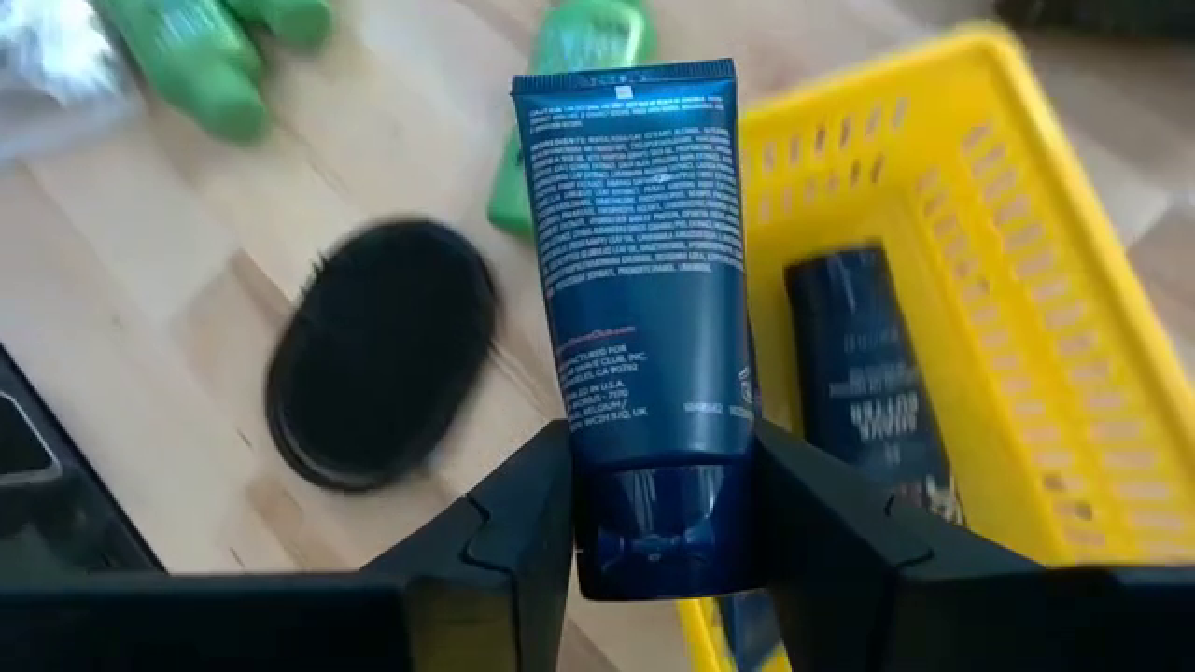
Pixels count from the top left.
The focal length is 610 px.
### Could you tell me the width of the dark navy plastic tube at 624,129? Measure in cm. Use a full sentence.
To grasp the dark navy plastic tube at 624,129, the gripper must open about 3.0 cm.

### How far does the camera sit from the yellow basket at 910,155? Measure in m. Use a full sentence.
Relative to the camera, the yellow basket at 910,155 sits at a depth of 0.171 m.

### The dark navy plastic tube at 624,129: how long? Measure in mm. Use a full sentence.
The maximum extent of the dark navy plastic tube at 624,129 is roughly 80 mm.

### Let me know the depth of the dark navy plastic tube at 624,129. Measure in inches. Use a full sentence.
The depth of the dark navy plastic tube at 624,129 is 3.8 in.

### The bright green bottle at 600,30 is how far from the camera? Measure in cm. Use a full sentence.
The bright green bottle at 600,30 sits 18.9 cm from the camera.

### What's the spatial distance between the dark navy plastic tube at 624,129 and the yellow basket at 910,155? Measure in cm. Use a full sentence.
Taking depth into account, the dark navy plastic tube at 624,129 and the yellow basket at 910,155 are 11.3 cm apart.

